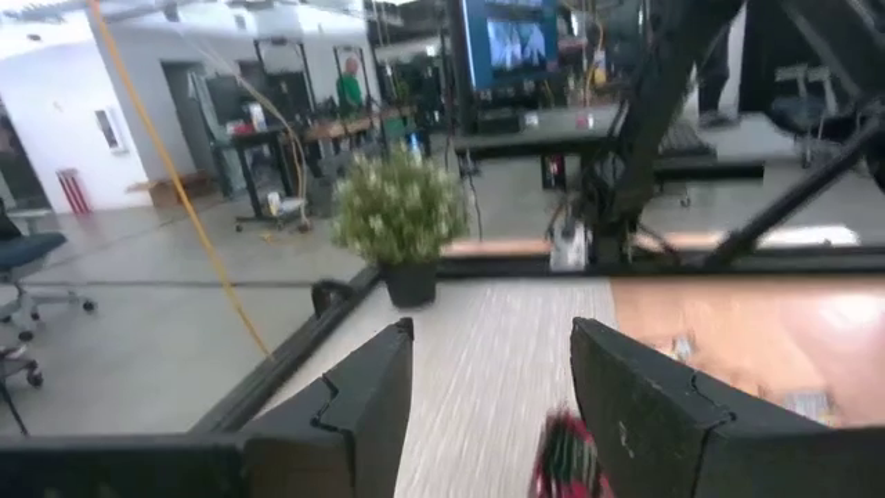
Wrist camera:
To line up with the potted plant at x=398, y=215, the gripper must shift left.
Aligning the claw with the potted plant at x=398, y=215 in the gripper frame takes 6.9 cm left and 8.7 cm down.
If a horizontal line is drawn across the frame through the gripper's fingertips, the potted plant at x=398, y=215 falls above it.
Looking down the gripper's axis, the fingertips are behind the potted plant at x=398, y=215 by 43.0 cm.
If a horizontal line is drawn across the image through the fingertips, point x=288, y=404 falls below it.
